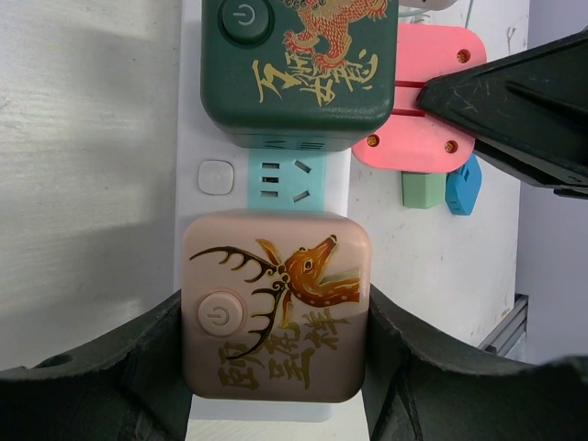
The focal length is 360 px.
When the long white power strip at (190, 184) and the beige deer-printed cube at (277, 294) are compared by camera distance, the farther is the long white power strip.
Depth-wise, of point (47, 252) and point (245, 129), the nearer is point (245, 129).
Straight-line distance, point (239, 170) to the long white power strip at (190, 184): 2.1cm.
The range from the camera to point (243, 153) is 14.9cm.
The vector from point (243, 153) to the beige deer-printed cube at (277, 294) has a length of 7.0cm.
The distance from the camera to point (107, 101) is 15.3cm.
